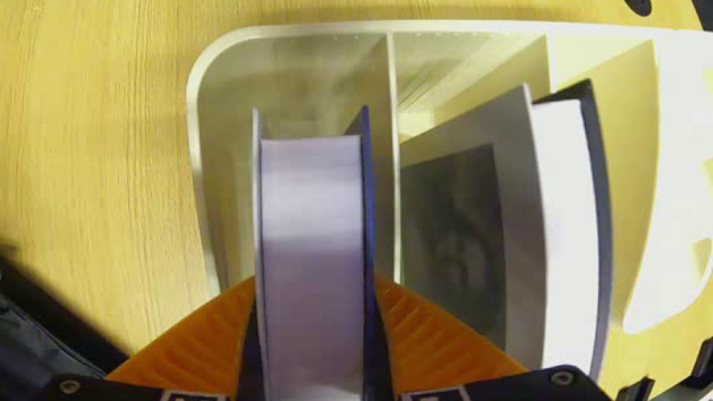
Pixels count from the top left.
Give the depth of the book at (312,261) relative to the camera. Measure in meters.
Its depth is about 0.132 m.
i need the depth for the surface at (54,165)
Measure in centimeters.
It's roughly 31.3 cm from the lens.
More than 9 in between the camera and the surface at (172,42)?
yes
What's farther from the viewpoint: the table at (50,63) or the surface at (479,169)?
The table at (50,63), by depth.
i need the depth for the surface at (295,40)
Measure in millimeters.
It's about 163 mm away.
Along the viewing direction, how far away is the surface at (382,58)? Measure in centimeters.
The depth is 18.5 cm.
